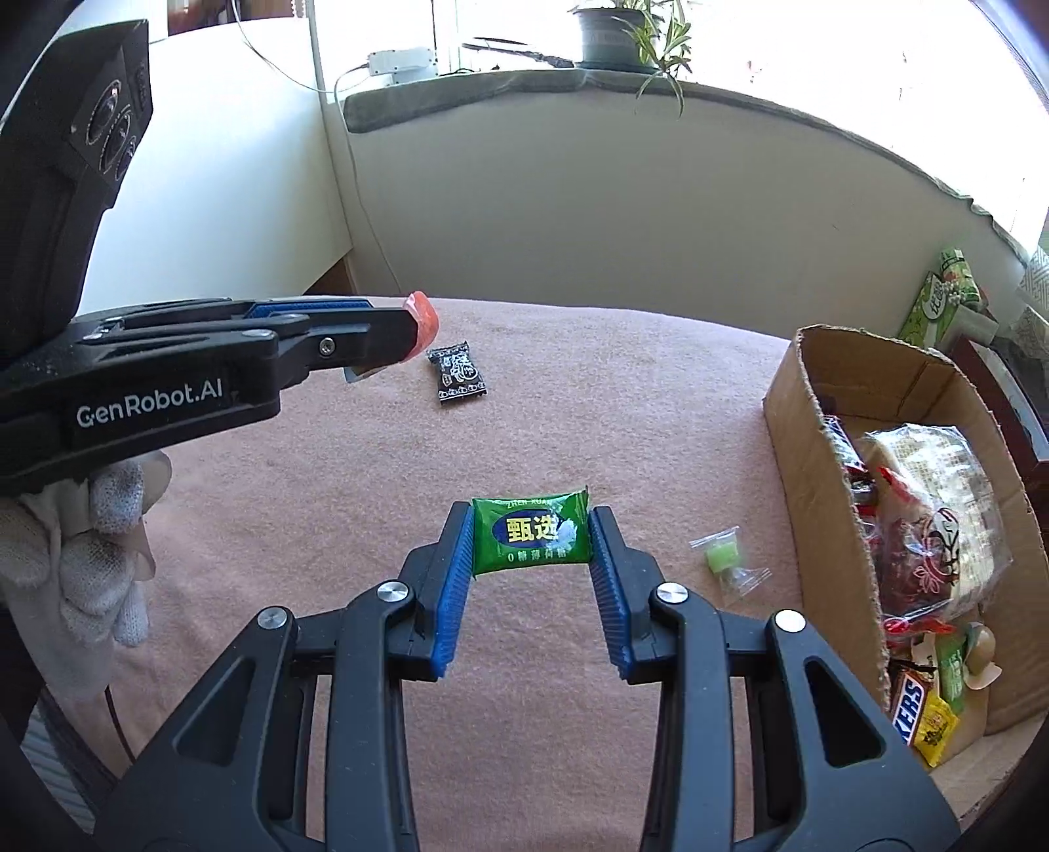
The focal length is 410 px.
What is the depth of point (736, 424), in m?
0.214
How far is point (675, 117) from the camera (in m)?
0.446
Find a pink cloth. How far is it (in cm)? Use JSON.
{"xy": [530, 750], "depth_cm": 11.2}
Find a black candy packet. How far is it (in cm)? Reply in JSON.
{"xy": [460, 380], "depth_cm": 24.0}
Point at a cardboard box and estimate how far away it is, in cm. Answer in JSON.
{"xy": [861, 383], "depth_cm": 19.4}
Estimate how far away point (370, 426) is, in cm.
22.7
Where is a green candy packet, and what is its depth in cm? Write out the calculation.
Pixel: (537, 531)
Opposite edges: (527, 498), (533, 565)
Size in the image = sqrt((533 - 527)^2 + (565 - 498)^2) = 67 px
Actual size: about 1.9 cm
Depth = focal length * actual size / size in the image = 410 * 1.9 / 67 = 11.6 cm
